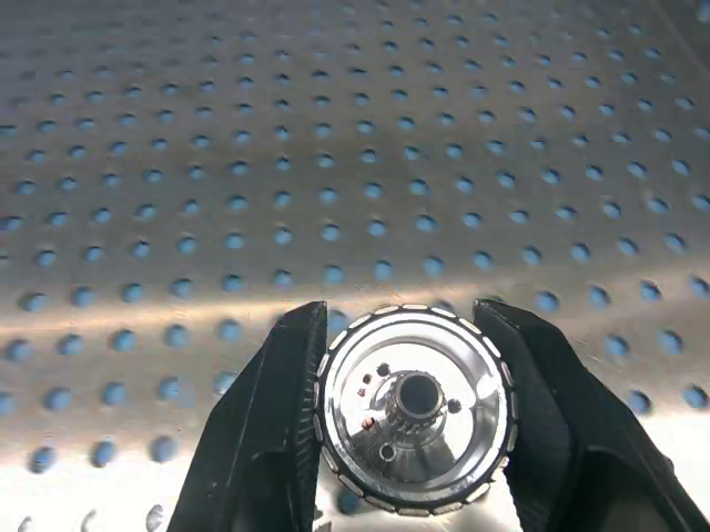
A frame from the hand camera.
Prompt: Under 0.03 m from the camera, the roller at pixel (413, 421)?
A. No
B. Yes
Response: A

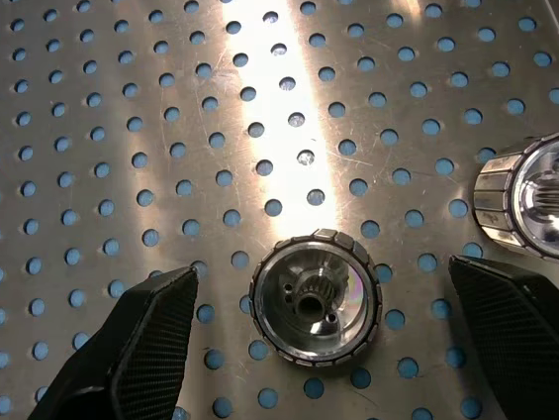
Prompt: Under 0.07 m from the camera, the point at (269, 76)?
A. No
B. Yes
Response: A

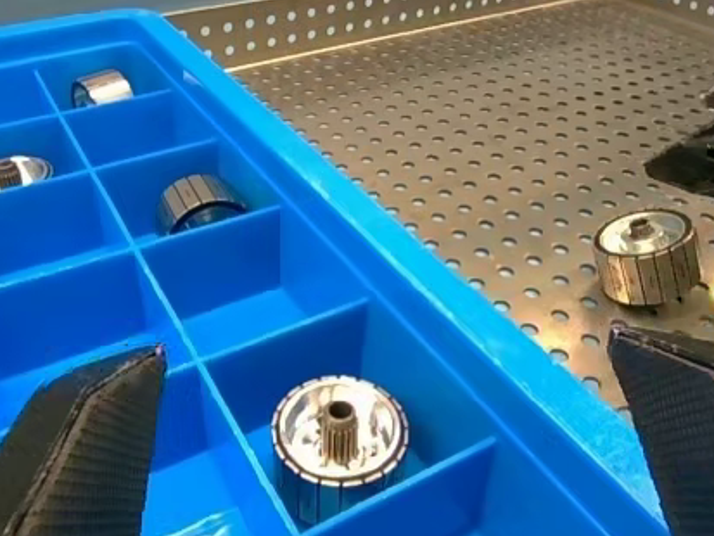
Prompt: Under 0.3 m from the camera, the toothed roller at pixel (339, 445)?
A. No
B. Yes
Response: B

